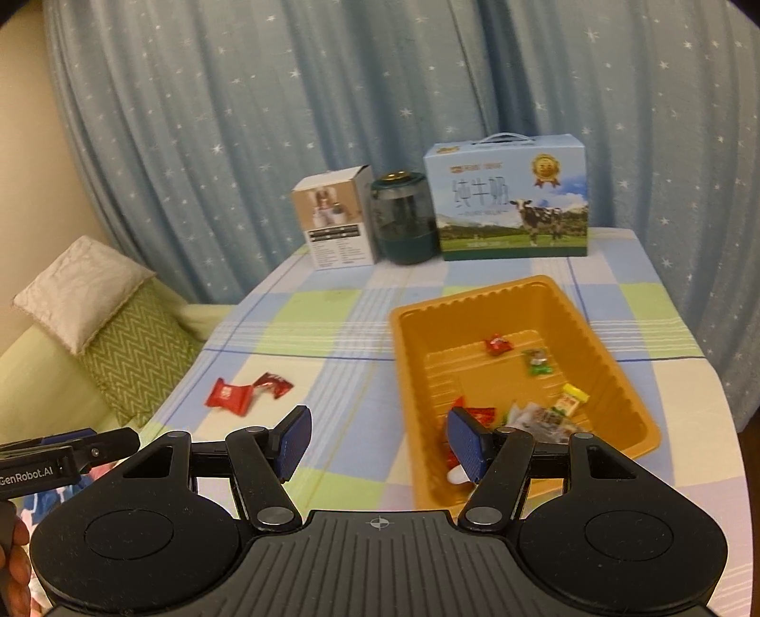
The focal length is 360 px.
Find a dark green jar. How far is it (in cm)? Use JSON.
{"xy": [402, 204], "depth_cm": 61.2}
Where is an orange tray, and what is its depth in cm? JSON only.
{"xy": [444, 363], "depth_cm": 44.1}
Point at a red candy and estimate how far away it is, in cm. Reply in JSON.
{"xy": [231, 397], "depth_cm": 46.0}
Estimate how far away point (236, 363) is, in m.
0.56
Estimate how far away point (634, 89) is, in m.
0.46
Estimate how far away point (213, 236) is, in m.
1.14
